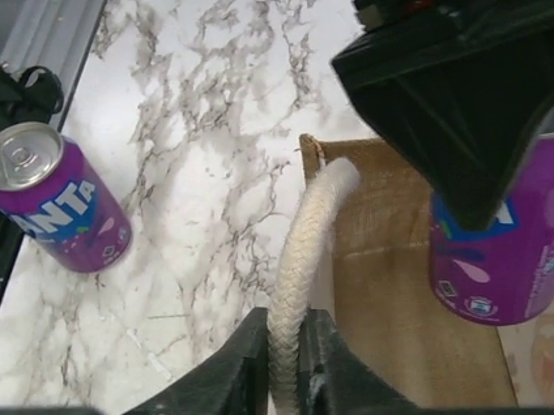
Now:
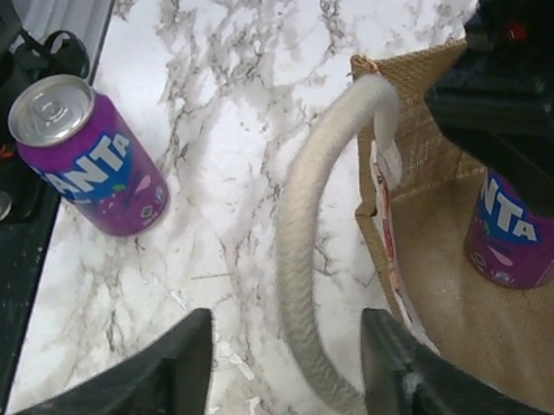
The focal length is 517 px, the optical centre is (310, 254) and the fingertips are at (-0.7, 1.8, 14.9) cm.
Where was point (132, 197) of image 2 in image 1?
[95, 238]
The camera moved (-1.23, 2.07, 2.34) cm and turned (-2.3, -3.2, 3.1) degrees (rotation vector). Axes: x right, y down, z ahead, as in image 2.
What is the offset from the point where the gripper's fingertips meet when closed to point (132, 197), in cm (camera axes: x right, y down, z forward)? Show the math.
In image 1: (95, 238)
Lens distortion: small
Without the rotation = (95, 238) rotated by (2.3, 3.2, -3.1) degrees = (127, 228)
Disparity in y = 228 - 197 = 31 px
Pixels from centre = 228 - 254 = -26 px
Depth = (focal length * move down - pixels from centre * move ahead) / disparity = (517 * 2.07 - (-26) * 2.34) / 31 = (1070.19 - (-60.84)) / 31 = 1131.03 / 31 = 36.5 cm
Right of the camera = (x - centre x) * depth / focal length = (132 - 310) * 36.5 / 517 = -12.6 cm
Down from the camera = (y - centre y) * depth / focal length = (197 - 254) * 36.5 / 517 = -4.0 cm
Offset = (right, down, depth) - fingertips = (-12.6, -4.0, 36.5) - (-0.7, 1.8, 14.9) = (-11.9, -5.8, 21.6) cm
Between the fingers? no
